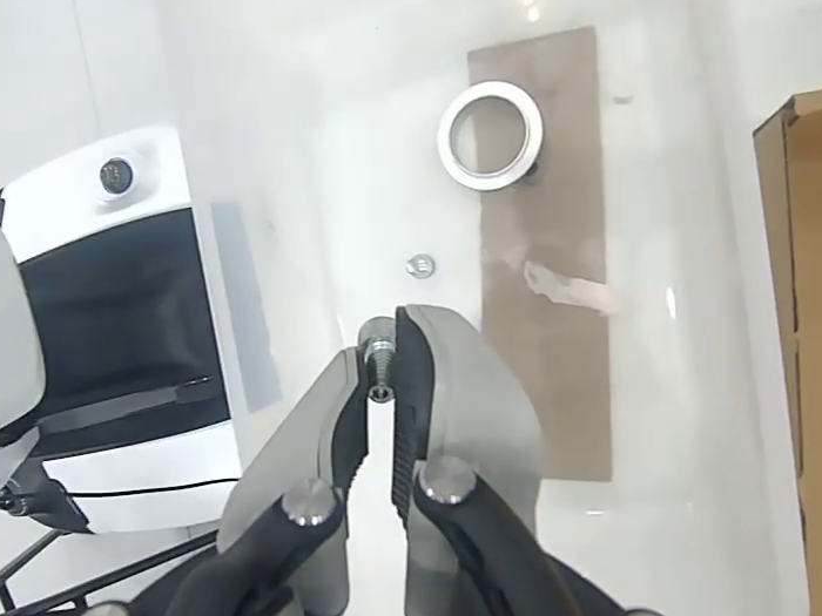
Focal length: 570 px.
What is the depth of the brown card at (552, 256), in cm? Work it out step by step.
Actual span ≈ 5.7 cm
Opposite edges: (481, 260), (604, 254)
Span in pixels = √((604 − 481)² + (260 − 254)²) = 123 px
Distance = focal length × actual span ÷ span in pixels = 570 × 5.7 ÷ 123 = 26.4 cm
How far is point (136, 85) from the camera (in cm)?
111.9
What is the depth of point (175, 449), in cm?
79.9
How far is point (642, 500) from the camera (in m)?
0.27
